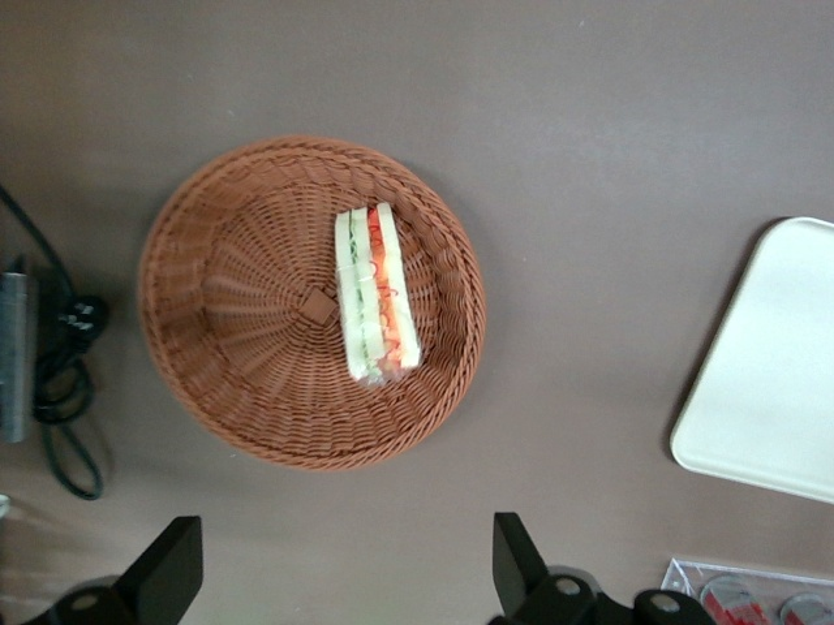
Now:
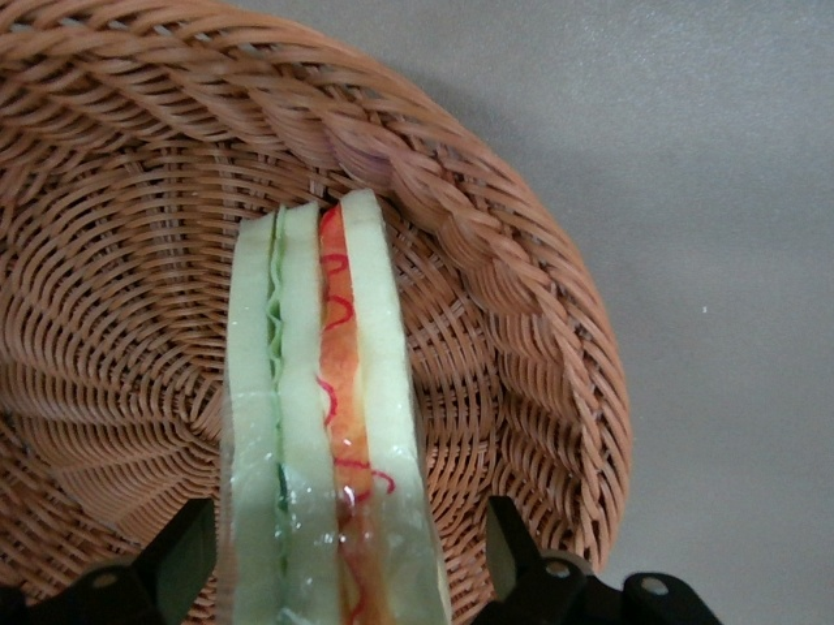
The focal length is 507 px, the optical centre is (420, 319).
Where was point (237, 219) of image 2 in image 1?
[332, 214]
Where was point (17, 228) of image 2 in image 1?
[232, 218]
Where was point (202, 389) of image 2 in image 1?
[306, 292]
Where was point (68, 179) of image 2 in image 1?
[260, 197]
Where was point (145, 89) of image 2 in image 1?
[311, 165]
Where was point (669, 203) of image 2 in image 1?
[504, 213]
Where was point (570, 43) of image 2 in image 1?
[461, 152]
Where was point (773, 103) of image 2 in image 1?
[538, 176]
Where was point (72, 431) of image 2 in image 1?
[238, 318]
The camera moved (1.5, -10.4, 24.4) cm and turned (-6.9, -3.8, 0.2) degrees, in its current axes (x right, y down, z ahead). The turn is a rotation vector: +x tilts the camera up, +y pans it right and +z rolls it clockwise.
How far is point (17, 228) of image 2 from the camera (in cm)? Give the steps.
In image 1: (232, 218)
Lens distortion: small
With the camera's turn undone = (232, 218) rotated by (6.9, 3.8, -0.2) degrees = (264, 156)
Shift in x = 264 − 17 = 247 px
Pixels from centre = 264 − 420 = -156 px
Depth = (focal length × move right − pixels from centre × move ahead) / shift = (507 × 1.5 − (-156) × 24.4) / 247 = (760.5 − (-3806.4)) / 247 = 4566.9 / 247 = 18.5 cm
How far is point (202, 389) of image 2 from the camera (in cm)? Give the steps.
In image 1: (306, 292)
Lens distortion: small
With the camera's turn undone = (306, 292) rotated by (6.9, 3.8, -0.2) degrees = (339, 231)
Shift in y = 231 − 389 = -158 px
Pixels from centre = 231 − 319 = -88 px
Depth = (focal length × move down − pixels from centre × move ahead) / shift = (507 × (-10.4) − (-88) × 24.4) / (-158) = (-5272.8 − (-2147.2)) / (-158) = -3125.6 / (-158) = 19.8 cm
